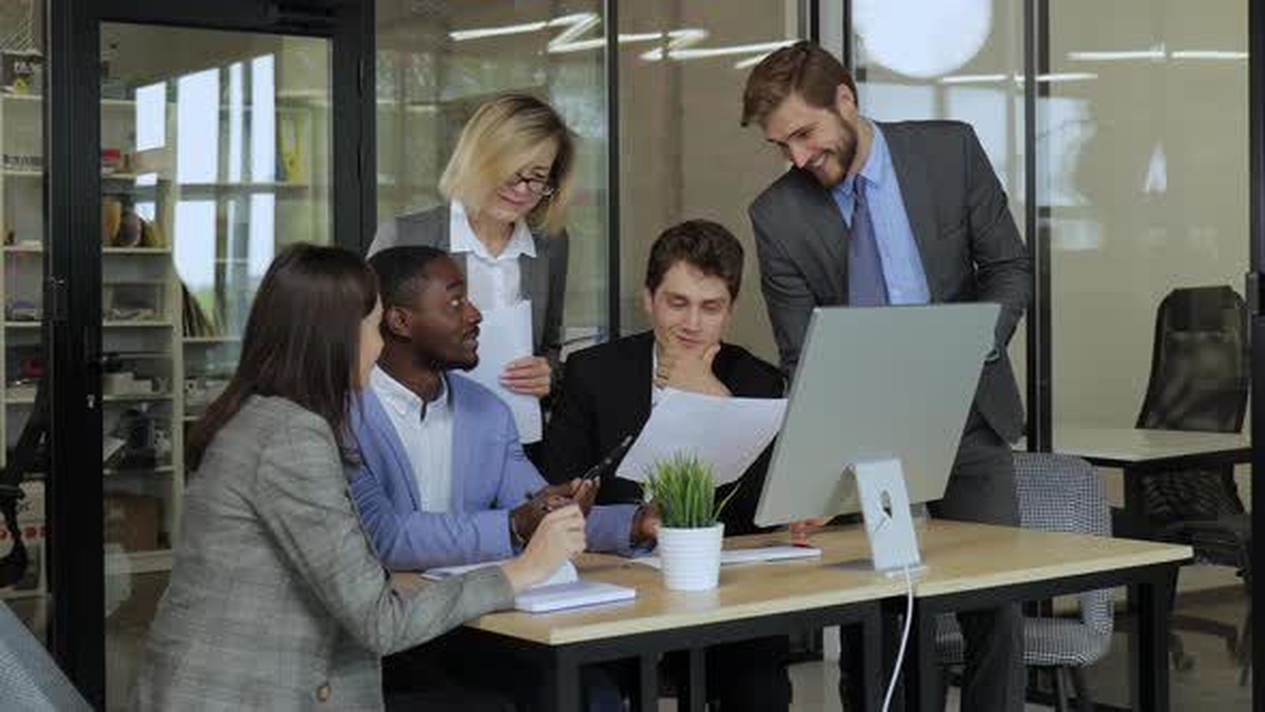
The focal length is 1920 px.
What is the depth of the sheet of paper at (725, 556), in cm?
323.2
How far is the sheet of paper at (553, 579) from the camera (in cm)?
291.4
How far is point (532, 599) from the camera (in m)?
2.75
